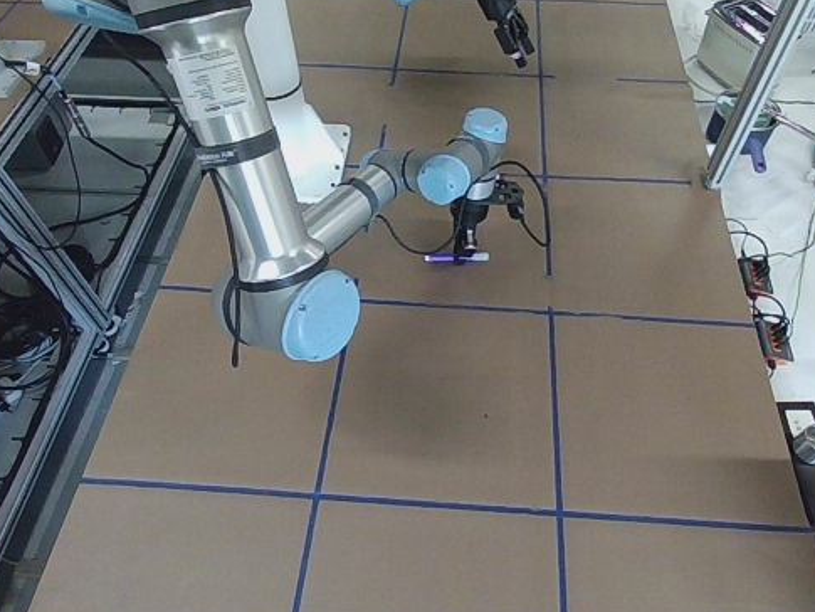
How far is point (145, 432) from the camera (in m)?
1.089
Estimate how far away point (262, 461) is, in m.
1.057
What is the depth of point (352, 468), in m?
1.052
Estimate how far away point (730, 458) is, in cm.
106.0
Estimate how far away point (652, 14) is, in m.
1.881
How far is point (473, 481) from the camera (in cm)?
103.7
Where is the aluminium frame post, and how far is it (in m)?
(785, 44), 1.135 m
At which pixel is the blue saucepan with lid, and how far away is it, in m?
(770, 115), 1.632 m
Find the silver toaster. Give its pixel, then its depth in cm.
(735, 29), 174.4 cm
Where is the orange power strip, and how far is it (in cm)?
(757, 274), 137.9 cm
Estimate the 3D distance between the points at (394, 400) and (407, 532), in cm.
23.7
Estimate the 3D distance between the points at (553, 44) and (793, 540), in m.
1.417
